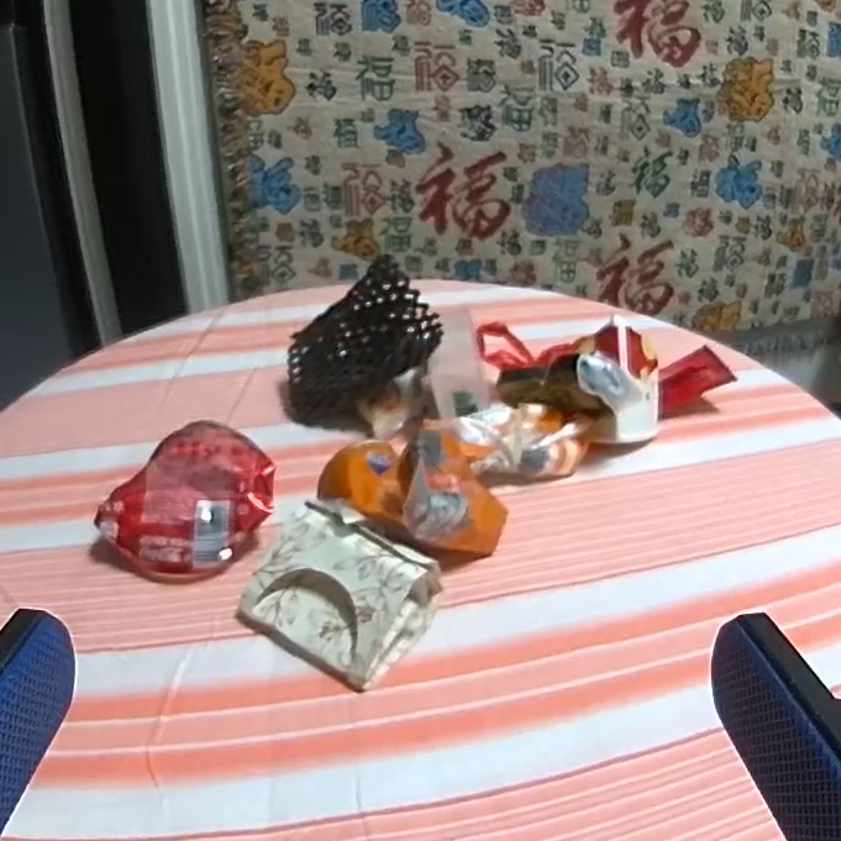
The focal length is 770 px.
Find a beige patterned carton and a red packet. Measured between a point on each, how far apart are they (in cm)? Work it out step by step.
Beige patterned carton: at (341, 594), depth ≈ 36.1 cm
Red packet: at (187, 502), depth ≈ 41.1 cm
Difference in the image plane ≈ 9.6 cm
Depth difference = 41.1 - 36.1 = 5.0 cm
Straight-line distance = √(difference in the image plane² + depth difference²) = √(9.6² + 5.0²) = 10.8 cm
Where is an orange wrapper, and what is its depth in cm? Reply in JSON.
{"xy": [413, 495], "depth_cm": 36.4}
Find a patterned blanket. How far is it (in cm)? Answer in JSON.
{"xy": [579, 116], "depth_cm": 89.3}
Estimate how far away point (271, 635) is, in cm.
37.2
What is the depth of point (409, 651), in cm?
35.9
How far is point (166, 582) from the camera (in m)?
0.402
